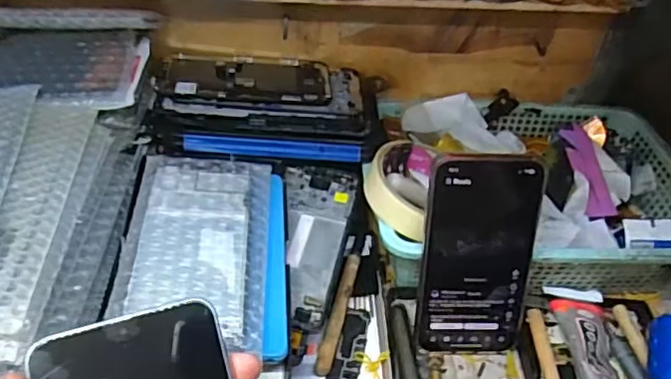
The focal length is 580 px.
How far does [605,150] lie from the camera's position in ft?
1.712

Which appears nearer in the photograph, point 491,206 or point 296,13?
point 491,206

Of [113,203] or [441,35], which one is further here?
[441,35]

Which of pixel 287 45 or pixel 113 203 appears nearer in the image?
pixel 113 203

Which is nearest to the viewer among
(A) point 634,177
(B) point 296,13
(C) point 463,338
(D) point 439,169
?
(D) point 439,169

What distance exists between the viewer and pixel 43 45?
1.411ft

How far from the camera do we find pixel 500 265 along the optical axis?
40.1 centimetres

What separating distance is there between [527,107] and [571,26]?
8.2 centimetres

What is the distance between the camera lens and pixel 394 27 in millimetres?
491

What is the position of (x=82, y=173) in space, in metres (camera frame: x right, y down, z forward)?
(-0.159, -0.010, 0.363)

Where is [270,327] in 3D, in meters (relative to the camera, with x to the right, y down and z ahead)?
(-0.039, 0.083, 0.348)

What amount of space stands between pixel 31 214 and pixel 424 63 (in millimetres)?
343

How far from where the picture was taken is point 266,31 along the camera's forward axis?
0.486 meters

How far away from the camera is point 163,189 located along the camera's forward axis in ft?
1.309

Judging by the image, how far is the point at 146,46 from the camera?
0.449 metres

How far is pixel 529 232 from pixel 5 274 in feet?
1.025

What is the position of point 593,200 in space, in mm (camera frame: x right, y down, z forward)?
(222, 10, 498)

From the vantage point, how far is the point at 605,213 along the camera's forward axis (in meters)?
0.494

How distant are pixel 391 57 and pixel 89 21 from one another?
0.247 meters

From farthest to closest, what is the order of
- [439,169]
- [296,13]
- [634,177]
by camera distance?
[634,177], [296,13], [439,169]

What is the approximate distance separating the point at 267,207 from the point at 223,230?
40mm

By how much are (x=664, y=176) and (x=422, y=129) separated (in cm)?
21.0

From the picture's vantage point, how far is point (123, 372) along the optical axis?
531mm
